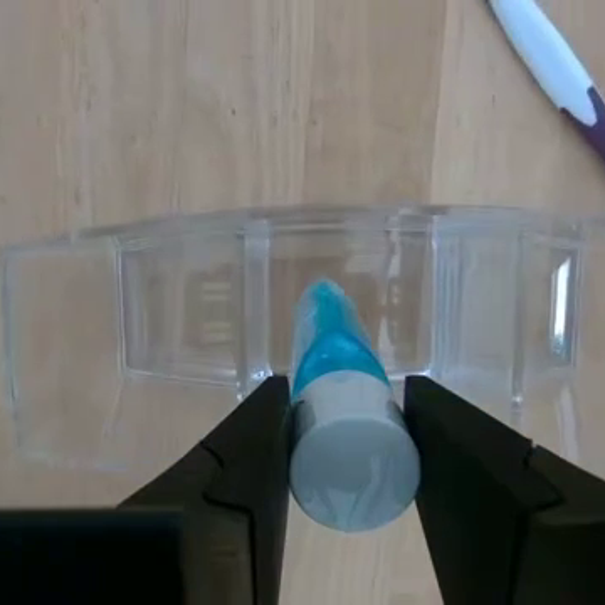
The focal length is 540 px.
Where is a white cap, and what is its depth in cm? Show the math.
Location: (355, 473)
Edge pixels: (355, 372), (355, 530)
Apparent span = 530 − 372 = 158 px
Physical span ≈ 2.6 cm
Distance = focal length × physical span / apparent span = 540 × 2.6 / 158 = 8.9 cm
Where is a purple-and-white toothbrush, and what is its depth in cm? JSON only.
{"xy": [538, 42], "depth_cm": 19.2}
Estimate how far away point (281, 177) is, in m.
0.201
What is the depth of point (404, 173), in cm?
20.1
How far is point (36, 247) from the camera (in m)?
0.205
